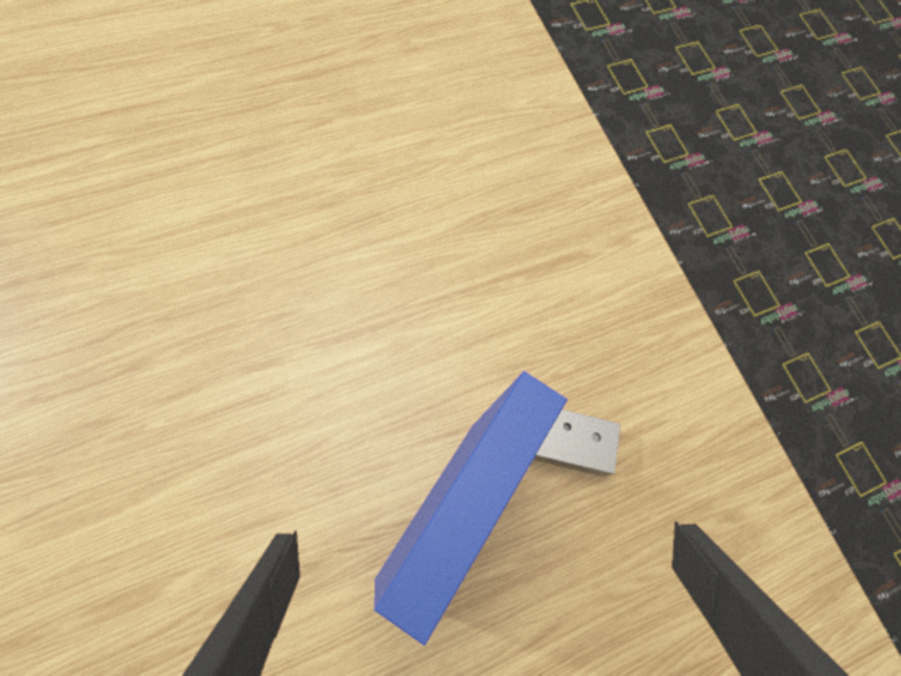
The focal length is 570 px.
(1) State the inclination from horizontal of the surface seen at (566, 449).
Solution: 0 degrees
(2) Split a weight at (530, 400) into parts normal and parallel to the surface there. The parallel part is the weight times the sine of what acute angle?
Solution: 0 degrees
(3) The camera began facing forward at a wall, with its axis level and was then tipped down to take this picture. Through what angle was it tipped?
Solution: 70 degrees
